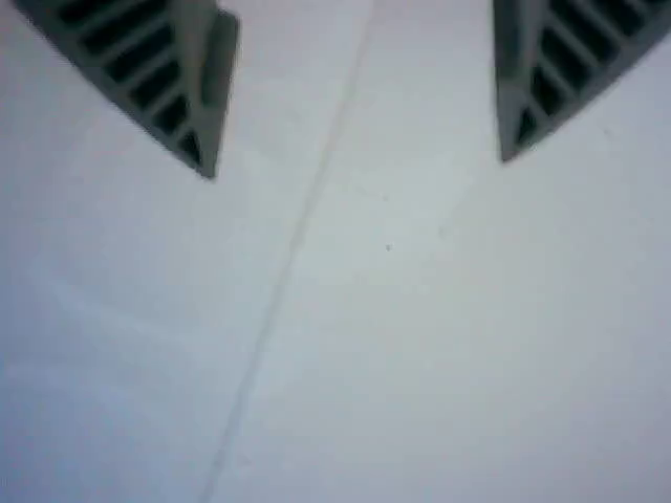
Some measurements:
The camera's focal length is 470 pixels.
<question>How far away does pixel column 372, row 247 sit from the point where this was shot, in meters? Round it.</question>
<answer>roughly 0.26 m</answer>
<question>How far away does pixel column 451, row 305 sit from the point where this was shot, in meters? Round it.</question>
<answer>roughly 0.26 m</answer>
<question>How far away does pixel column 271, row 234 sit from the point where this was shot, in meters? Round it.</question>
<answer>roughly 0.26 m</answer>
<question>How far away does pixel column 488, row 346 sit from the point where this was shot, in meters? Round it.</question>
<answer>roughly 0.26 m</answer>
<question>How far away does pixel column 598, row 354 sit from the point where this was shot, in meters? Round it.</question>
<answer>roughly 0.26 m</answer>
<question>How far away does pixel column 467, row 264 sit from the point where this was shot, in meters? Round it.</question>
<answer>roughly 0.26 m</answer>
